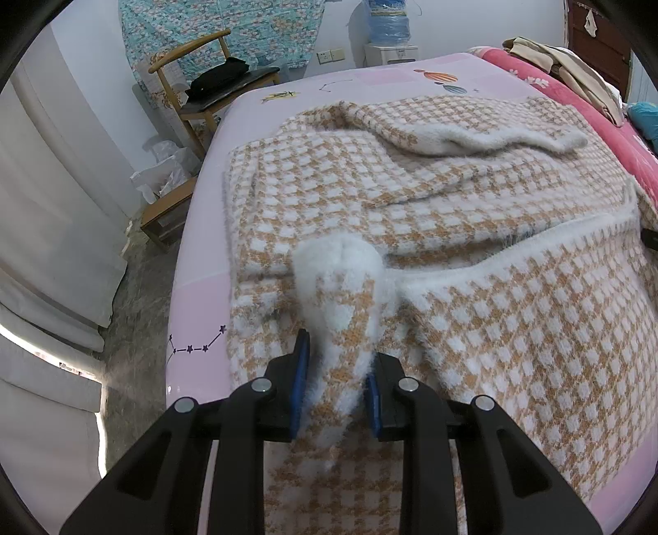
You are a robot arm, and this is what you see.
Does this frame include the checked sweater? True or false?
true
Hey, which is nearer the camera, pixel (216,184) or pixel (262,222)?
Pixel (262,222), by the look of it.
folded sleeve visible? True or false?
true
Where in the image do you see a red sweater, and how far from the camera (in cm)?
There isn't a red sweater in this view.
